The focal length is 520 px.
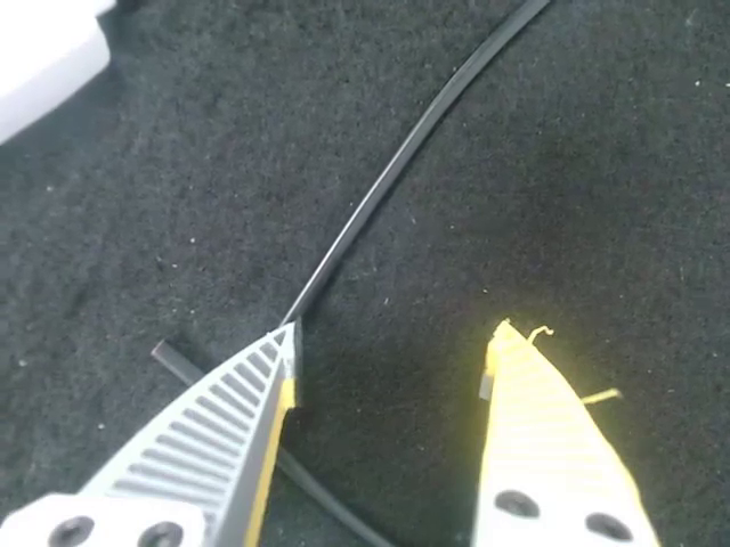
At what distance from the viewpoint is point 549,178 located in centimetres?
15.2

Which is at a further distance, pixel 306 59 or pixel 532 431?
pixel 306 59

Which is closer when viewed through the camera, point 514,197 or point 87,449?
point 87,449

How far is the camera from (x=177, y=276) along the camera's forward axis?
129 mm

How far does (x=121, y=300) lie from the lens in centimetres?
12.6

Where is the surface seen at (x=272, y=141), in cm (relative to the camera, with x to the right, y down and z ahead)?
(-2.1, -3.3, 13.6)

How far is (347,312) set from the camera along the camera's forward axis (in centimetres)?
13.7

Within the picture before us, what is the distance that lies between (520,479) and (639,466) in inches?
3.82

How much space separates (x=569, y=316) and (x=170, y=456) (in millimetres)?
114

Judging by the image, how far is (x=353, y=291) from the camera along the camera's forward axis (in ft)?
0.453

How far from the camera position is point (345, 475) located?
0.444ft

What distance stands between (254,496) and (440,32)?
5.03 inches

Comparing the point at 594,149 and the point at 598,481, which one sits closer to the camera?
the point at 598,481

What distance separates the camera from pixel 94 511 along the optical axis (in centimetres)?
7.1

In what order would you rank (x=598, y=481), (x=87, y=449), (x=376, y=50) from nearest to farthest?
(x=598, y=481) < (x=87, y=449) < (x=376, y=50)

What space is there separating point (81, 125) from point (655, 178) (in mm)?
162

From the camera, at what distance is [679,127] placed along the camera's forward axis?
0.531ft

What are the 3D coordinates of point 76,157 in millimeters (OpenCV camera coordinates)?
(-67, -26, 126)

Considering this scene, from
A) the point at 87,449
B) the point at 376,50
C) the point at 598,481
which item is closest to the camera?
the point at 598,481

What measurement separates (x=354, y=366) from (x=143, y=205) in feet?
0.220

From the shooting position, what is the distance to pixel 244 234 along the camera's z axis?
13.3 cm

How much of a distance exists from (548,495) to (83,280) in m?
0.109

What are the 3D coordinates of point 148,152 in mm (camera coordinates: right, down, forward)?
(-51, -29, 129)
